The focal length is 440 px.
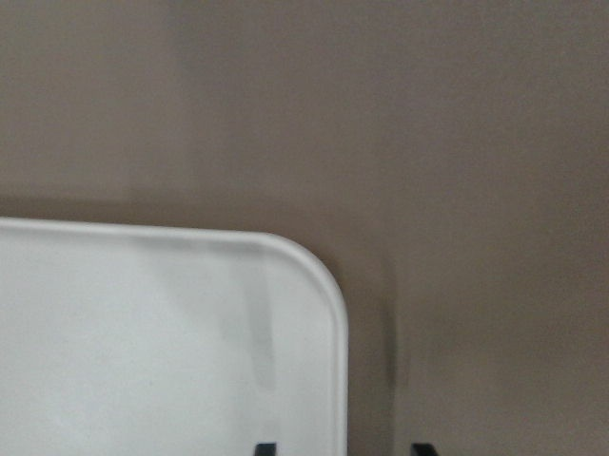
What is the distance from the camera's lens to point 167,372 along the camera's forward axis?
0.178 metres

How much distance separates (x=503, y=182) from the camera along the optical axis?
5.43 inches

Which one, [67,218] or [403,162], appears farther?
[67,218]

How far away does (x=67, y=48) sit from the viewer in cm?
17.2

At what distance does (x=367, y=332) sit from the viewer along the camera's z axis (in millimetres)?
164

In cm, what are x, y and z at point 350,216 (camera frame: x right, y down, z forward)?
(1.6, -0.4, 15.5)

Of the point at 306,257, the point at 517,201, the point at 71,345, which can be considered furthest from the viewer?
the point at 71,345

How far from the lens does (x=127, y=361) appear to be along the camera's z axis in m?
0.181

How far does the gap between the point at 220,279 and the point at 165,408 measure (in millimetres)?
62

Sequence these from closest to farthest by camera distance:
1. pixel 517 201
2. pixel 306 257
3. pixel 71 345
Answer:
pixel 517 201 < pixel 306 257 < pixel 71 345

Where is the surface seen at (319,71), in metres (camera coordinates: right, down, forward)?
(0.004, -0.051, 0.146)

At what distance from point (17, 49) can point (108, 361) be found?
134mm

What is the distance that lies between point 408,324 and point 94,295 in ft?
0.410

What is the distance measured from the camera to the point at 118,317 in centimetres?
17.9

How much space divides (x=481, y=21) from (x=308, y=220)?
8.3 cm

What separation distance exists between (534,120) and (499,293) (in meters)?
0.056

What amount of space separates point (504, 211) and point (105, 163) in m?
0.152

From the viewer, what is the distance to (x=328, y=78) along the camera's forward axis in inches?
5.72

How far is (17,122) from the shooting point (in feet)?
0.617

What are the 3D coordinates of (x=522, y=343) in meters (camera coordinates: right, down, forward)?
(0.073, 0.039, 0.148)

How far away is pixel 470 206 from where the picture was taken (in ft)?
0.468

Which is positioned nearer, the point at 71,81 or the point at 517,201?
the point at 517,201

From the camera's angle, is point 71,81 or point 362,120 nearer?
point 362,120
